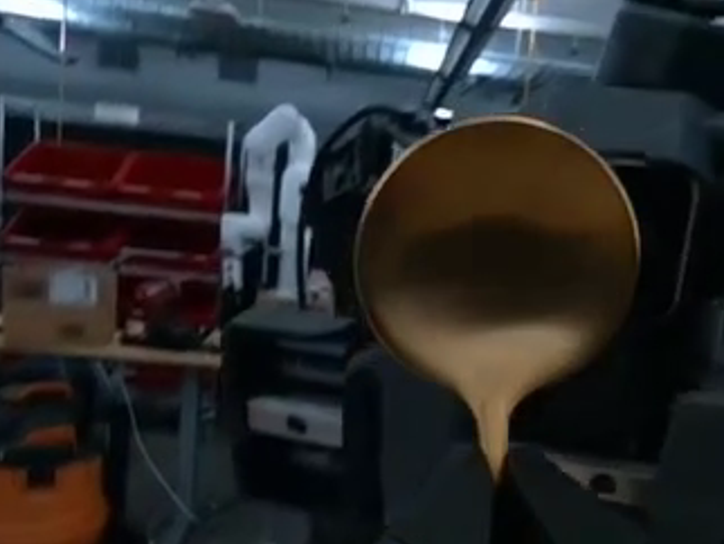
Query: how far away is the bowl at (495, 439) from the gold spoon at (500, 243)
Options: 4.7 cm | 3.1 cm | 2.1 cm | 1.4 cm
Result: 3.1 cm
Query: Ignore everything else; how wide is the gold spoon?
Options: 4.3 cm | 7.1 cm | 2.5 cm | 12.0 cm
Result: 4.3 cm
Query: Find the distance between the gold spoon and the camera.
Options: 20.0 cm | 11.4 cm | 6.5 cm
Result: 11.4 cm
